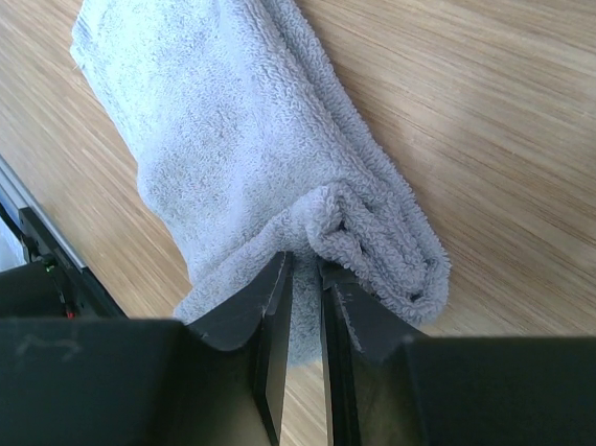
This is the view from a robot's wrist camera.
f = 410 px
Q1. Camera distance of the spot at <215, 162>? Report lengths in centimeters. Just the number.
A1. 16.9

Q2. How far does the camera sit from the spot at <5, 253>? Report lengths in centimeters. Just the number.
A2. 53.2

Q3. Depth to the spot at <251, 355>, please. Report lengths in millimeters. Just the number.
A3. 57

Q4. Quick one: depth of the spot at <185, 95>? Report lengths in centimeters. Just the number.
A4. 17.2

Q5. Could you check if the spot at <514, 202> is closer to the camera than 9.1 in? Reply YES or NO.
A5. YES

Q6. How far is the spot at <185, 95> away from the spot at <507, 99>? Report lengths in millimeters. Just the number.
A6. 125

